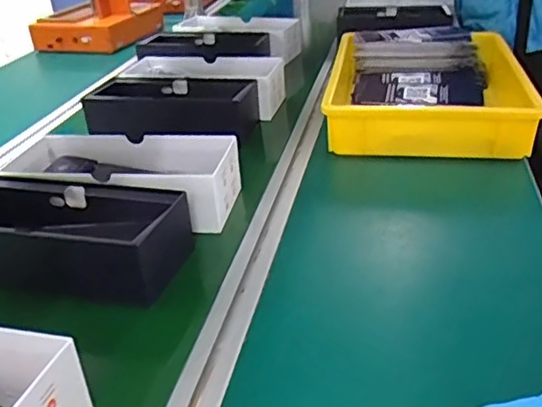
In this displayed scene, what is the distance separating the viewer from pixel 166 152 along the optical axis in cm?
77.8

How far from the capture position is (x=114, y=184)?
662 mm

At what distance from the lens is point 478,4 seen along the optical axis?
1.211 metres

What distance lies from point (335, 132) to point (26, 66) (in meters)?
1.017

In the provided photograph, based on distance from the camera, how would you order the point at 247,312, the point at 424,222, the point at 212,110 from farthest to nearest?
the point at 212,110 > the point at 424,222 > the point at 247,312

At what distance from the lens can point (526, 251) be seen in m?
0.609

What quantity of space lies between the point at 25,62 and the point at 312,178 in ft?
3.435

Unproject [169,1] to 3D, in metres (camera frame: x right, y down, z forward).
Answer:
(-0.294, -0.587, 1.790)

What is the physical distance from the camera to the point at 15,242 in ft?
1.935

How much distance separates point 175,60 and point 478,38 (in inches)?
21.45

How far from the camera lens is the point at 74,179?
0.673 metres

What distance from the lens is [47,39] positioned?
57.52 inches

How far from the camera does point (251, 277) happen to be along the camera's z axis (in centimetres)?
60.6

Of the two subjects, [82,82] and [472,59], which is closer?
[472,59]

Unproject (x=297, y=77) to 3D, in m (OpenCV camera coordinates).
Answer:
(0.062, -0.290, 1.388)

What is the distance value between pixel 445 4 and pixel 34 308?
106.2 centimetres

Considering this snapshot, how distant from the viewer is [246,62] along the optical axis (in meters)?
1.065

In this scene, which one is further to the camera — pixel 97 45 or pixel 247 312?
pixel 97 45

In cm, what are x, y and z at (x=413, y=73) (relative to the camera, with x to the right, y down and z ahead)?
(25.2, -22.9, 105.9)

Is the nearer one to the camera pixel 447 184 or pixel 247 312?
pixel 247 312

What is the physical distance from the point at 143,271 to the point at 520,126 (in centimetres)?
50.6

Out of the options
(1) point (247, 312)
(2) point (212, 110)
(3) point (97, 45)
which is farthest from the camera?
(3) point (97, 45)

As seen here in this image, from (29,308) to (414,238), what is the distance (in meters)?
0.421
